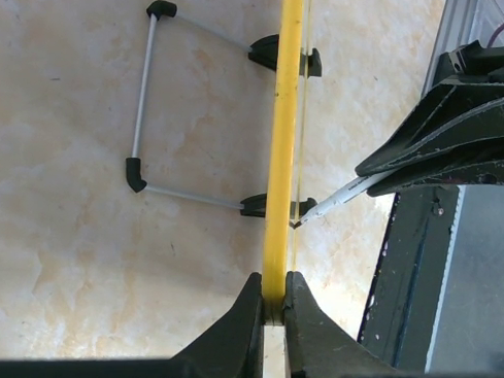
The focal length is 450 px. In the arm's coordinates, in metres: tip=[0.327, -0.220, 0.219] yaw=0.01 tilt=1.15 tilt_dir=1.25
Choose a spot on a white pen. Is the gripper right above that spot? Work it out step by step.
White pen: pixel (361, 183)
Going straight down, the gripper lands at: (104, 294)
Gap right in the picture ≈ 0.128 m
Gap up in the picture ≈ 0.073 m
Picture right, in the arm's axes = (cos(yaw), sin(yaw)) = (cos(0.01), sin(0.01)) = (1.000, 0.010)
Picture up, in the arm's axes = (-sin(yaw), cos(yaw)) = (-0.010, 1.000)
Move = gap right × picture right + gap up × picture up = 0.128 × (1.000, 0.010) + 0.073 × (-0.010, 1.000) = (0.127, 0.074) m
New position = tip + move = (0.327, -0.220) + (0.127, 0.074) = (0.454, -0.146) m
Length of the move = √(0.127² + 0.074²) = 0.147 m
Lined up (within 0.02 m)? 0.147 ≥ 0.02, so no
